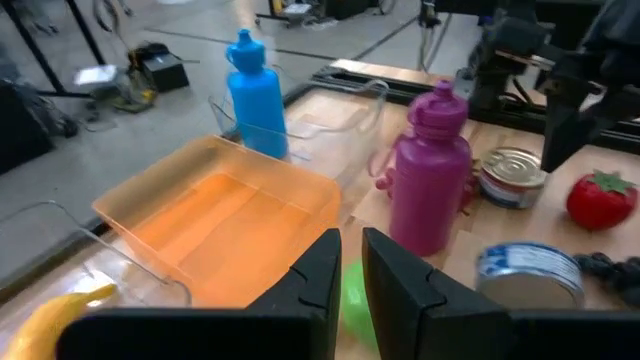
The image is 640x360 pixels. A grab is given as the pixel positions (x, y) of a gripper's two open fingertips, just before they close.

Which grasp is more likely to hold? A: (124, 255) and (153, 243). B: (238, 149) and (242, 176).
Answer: A

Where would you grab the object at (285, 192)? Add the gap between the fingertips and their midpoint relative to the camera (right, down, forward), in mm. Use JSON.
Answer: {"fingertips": [[146, 272], [167, 254]], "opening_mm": 27, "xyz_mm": [-185, 90, 360]}

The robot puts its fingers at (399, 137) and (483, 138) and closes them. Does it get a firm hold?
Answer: No

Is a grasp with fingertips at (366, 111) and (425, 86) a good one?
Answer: No

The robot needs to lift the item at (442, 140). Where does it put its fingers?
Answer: [[397, 118], [476, 117]]

